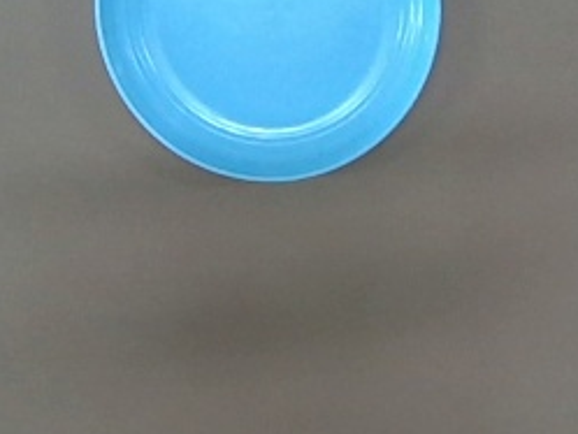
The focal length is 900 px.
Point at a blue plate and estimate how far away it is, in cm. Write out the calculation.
Position in the image: (270, 8)
Edge pixels: (96, 5), (439, 5)
Apparent span = 439 - 96 = 343 px
Actual span ≈ 19.7 cm
Depth = focal length * actual span / apparent span = 900 * 19.7 / 343 = 51.7 cm
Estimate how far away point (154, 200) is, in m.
0.565
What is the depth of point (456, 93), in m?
0.556
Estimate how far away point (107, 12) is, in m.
0.512
